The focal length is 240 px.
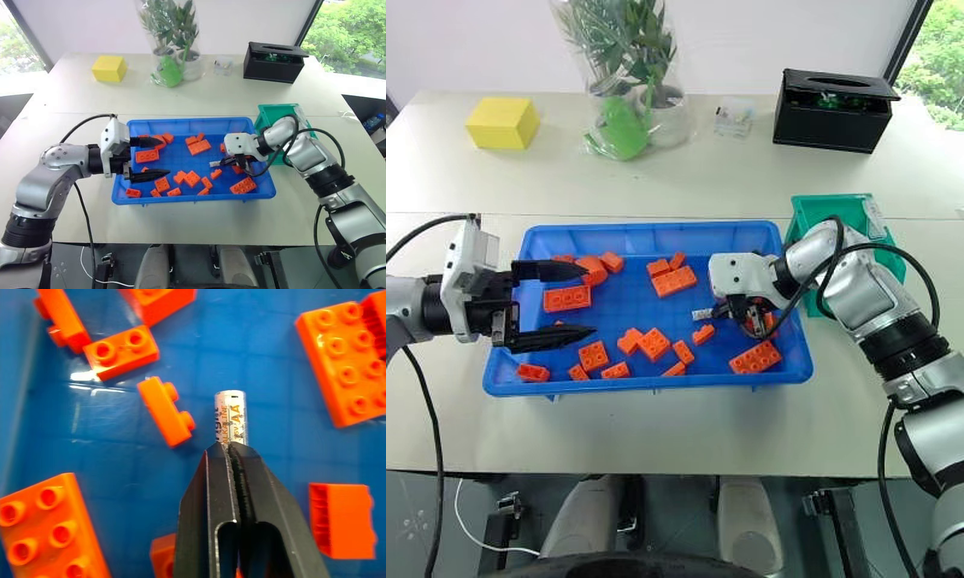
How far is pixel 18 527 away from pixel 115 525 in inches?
1.46

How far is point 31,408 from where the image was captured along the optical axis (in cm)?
11.1

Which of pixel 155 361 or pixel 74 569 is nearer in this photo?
pixel 74 569

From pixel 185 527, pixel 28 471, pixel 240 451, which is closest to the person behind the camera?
pixel 185 527

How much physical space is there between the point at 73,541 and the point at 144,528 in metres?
0.030

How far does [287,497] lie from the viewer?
6.7 centimetres

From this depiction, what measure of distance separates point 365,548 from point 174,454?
0.095m

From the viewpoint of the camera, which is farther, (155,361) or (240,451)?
(155,361)

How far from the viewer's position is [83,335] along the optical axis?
11.0 cm

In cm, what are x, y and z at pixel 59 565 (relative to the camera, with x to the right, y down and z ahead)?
(-5.0, 5.1, 9.0)

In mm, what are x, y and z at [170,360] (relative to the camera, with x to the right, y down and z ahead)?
(-10, -38, 123)

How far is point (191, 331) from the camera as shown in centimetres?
12.6

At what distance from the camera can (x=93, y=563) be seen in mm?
92

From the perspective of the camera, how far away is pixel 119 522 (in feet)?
0.354

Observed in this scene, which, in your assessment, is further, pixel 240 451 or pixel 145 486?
pixel 145 486

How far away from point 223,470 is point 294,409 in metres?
0.072

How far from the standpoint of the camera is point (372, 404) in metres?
0.119

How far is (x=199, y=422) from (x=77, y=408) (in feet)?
0.195

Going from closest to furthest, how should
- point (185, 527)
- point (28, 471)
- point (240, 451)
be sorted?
point (185, 527), point (240, 451), point (28, 471)

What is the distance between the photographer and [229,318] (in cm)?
13.0

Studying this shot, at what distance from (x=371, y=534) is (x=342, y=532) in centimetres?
1.4

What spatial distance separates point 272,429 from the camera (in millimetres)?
122

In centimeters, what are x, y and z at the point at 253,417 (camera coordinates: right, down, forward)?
(3.2, -0.8, 12.3)
